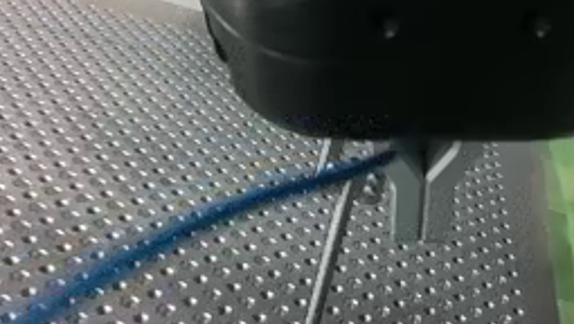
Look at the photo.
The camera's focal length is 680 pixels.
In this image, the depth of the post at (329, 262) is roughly 34.3 cm.
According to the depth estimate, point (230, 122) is 58.0 cm from the camera.
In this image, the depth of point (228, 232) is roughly 45.1 cm.
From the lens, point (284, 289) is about 41.7 cm away.
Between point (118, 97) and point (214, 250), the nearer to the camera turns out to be point (214, 250).
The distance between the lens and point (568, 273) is 47.3 cm.
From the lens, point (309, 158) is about 55.1 cm away.
